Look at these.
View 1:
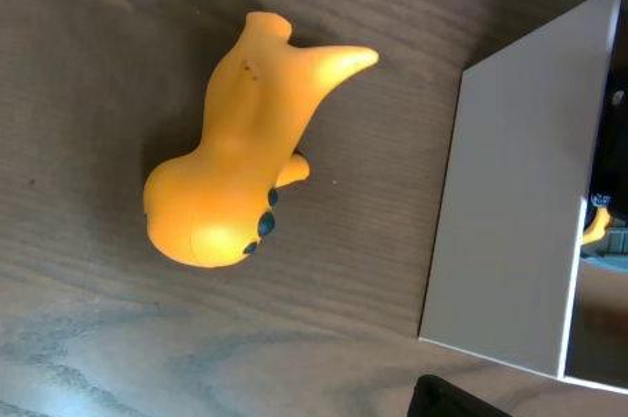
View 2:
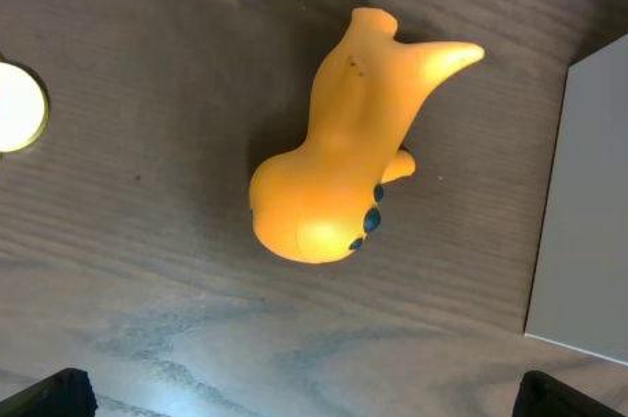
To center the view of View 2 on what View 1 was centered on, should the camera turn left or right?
right
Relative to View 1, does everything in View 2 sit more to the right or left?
right
